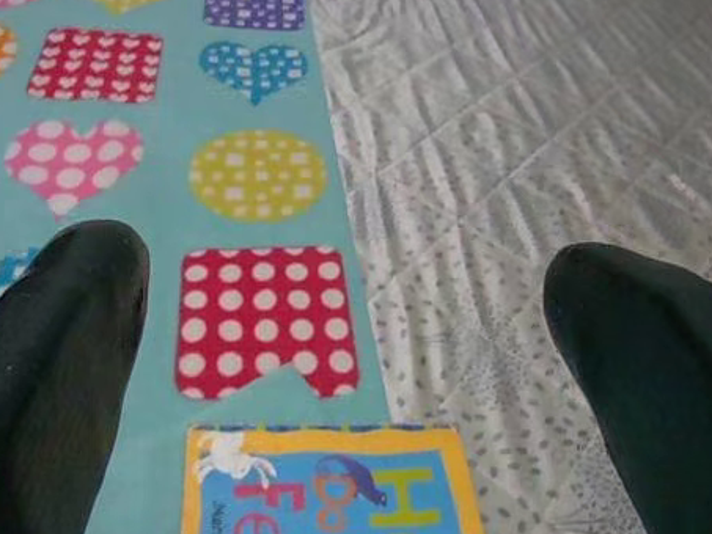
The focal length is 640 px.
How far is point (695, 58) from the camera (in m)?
0.901
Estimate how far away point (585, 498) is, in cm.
42.7
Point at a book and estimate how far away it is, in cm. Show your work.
Location: (338, 519)
Edges: (183, 514), (478, 514)
Apparent size = 478 − 183 = 295 px
Actual size ≈ 18.0 cm
Depth = focal length × actual size / apparent size = 640 × 18.0 / 295 = 39.1 cm
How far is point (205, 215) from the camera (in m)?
0.565
